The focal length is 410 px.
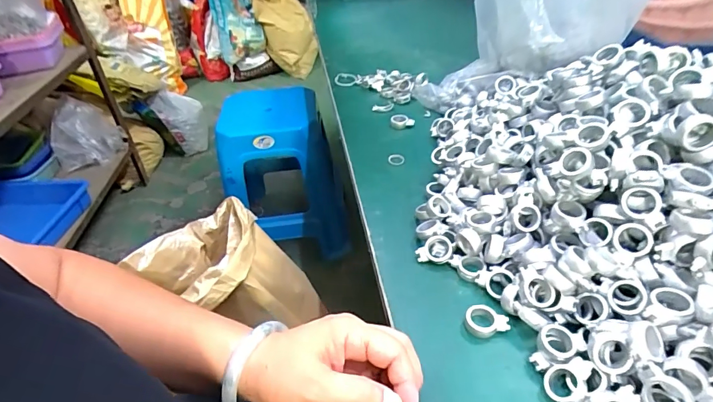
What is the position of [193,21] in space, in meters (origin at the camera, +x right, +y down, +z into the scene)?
(-0.965, -1.056, 2.444)

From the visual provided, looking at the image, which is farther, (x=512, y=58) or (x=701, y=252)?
(x=512, y=58)

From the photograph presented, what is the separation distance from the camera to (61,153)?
4.958 ft

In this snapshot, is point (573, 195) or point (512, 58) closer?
point (573, 195)

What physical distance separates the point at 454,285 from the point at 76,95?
177.3 cm

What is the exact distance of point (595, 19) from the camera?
1.761 feet

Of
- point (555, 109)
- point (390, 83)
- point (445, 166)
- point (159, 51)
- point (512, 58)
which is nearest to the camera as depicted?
point (555, 109)

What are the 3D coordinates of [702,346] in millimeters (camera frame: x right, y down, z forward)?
(231, 97, 276)

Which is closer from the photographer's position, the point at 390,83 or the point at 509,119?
the point at 509,119

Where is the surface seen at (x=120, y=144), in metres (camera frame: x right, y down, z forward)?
(-0.931, -0.223, 1.628)

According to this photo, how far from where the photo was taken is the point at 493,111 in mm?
493

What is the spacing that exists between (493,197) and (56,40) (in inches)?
56.73

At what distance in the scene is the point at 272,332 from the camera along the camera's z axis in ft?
0.931

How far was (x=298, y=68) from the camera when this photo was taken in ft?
8.445

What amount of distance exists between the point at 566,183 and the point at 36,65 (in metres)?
1.458

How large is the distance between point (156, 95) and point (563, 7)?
1.742 m

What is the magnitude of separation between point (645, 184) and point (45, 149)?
1777 mm

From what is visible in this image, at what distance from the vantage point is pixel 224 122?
119.2cm

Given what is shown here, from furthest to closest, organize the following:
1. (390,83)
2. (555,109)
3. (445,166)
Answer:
(390,83)
(445,166)
(555,109)

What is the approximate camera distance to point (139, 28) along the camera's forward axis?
230.8cm

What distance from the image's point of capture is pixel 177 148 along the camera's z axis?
1904 millimetres

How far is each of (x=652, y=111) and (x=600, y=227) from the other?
0.105 meters

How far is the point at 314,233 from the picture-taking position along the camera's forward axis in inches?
51.38
